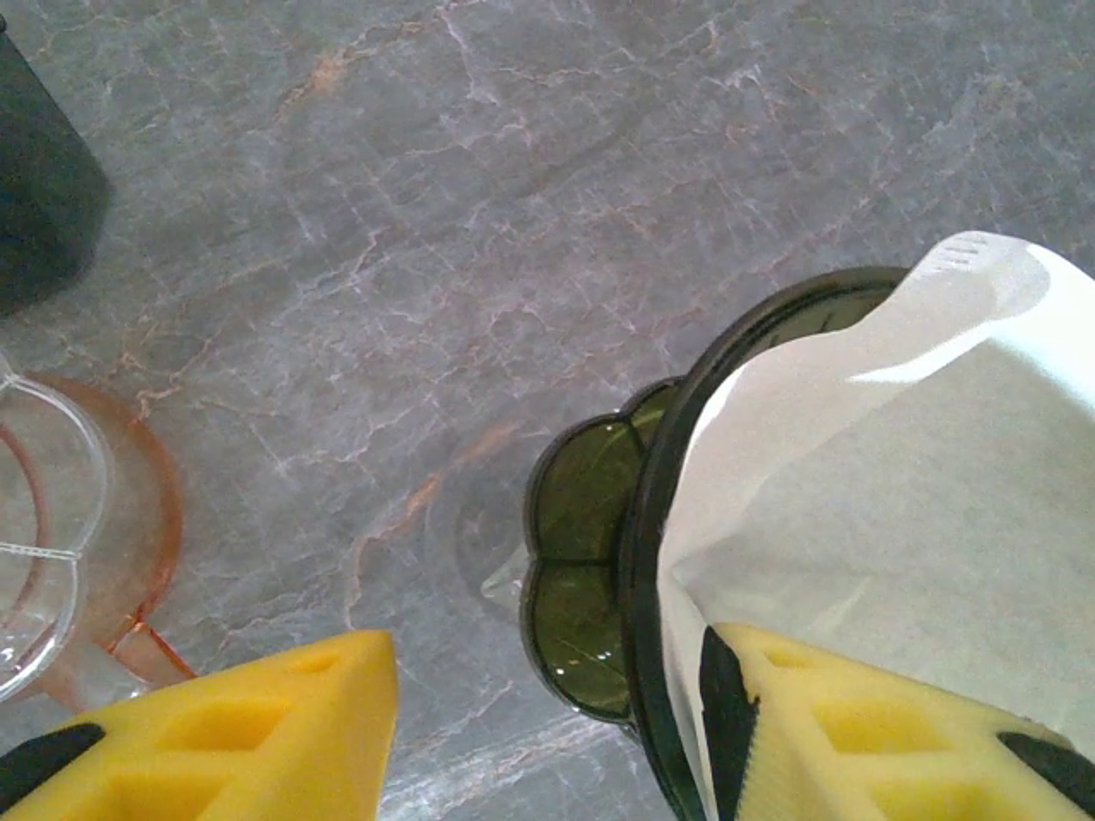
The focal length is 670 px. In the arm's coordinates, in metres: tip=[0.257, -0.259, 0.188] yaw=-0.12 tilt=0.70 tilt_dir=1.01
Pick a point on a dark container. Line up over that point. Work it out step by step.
Dark container: at (43, 171)
Where the gripper would land: (396, 579)
Offset right in the picture ~ -0.116 m
Offset up in the picture ~ 0.128 m
Picture right, in the arm's axes = (cos(yaw), sin(yaw)) = (cos(-0.12), sin(-0.12)) = (0.993, -0.120)
Picture up, in the arm's axes = (-sin(yaw), cos(yaw)) = (0.120, 0.993)
Move = offset right * picture right + offset up * picture up = -0.116 * (0.993, -0.120) + 0.128 * (0.120, 0.993) = (-0.100, 0.141) m
Goal = tip + move = (0.257, -0.259) + (-0.100, 0.141) = (0.157, -0.118) m
Distance to move = sqrt((-0.100)**2 + 0.141**2) = 0.173 m
Lined up already (within 0.02 m)? 0.173 >= 0.02, so no
